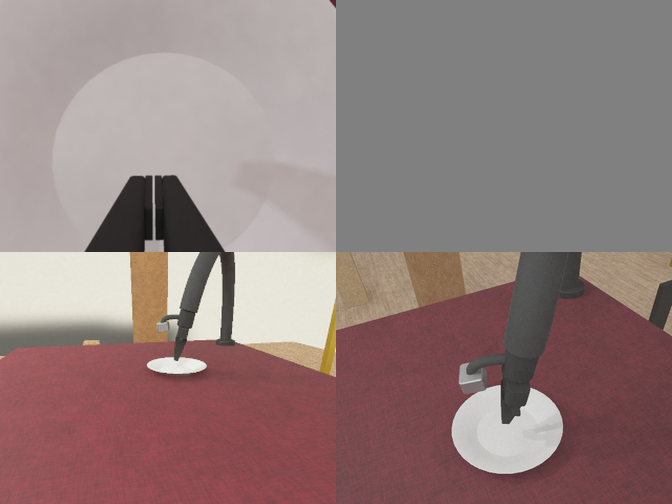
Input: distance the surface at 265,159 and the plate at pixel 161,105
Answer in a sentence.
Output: The segment joining the surface at 265,159 and the plate at pixel 161,105 has a length of 54 millimetres.
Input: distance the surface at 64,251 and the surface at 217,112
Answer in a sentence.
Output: The segment joining the surface at 64,251 and the surface at 217,112 has a length of 95 millimetres.
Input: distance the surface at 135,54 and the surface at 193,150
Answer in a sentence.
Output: The segment joining the surface at 135,54 and the surface at 193,150 has a length of 50 millimetres.
